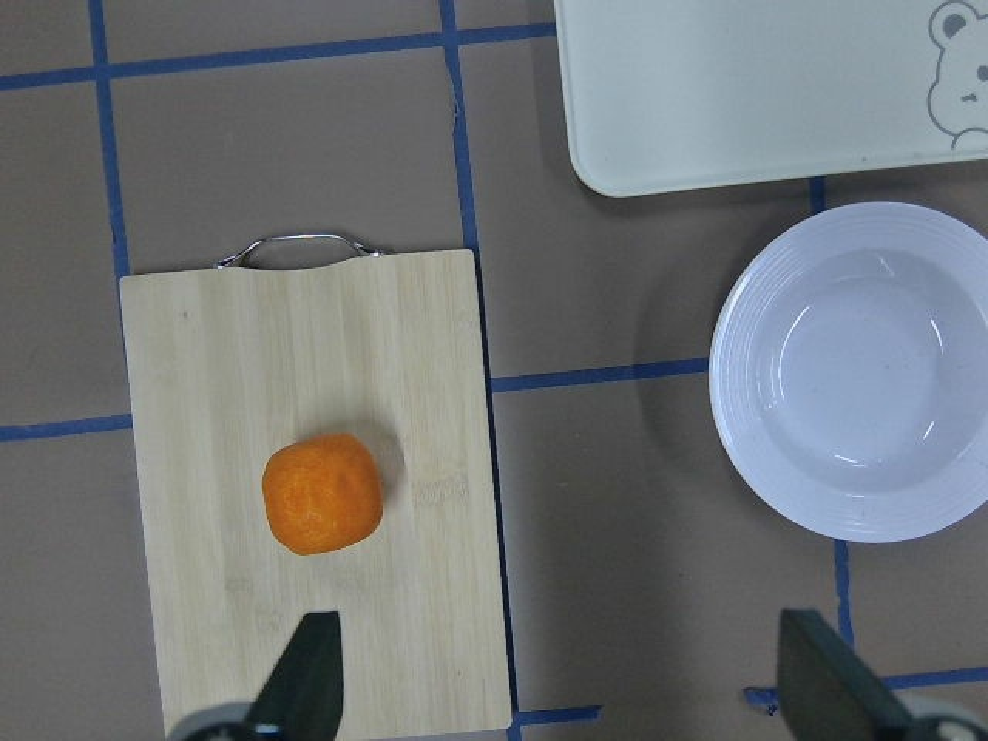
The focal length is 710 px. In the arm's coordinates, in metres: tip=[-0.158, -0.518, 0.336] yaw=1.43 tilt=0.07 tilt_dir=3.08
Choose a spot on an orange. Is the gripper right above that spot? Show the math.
Orange: pixel (320, 494)
Going straight down, the gripper lands at: (519, 436)
Offset right in the image ≈ -0.122 m
Offset up in the image ≈ -0.026 m
Image right, in the arm's axes = (cos(yaw), sin(yaw)) = (cos(1.43), sin(1.43)) = (0.140, 0.990)
Image up, in the arm's axes = (-sin(yaw), cos(yaw)) = (-0.990, 0.140)
Move = offset right × image right + offset up × image up = -0.122 × (0.140, 0.990) + (-0.026) × (-0.990, 0.140) = (0.009, -0.124) m
Goal = tip + move = (-0.158, -0.518) + (0.009, -0.124) = (-0.149, -0.642) m
Length of the move = √(0.009² + (-0.124)²) = 0.124 m
Lined up (within 0.02 m)? 0.124 ≥ 0.02, so no
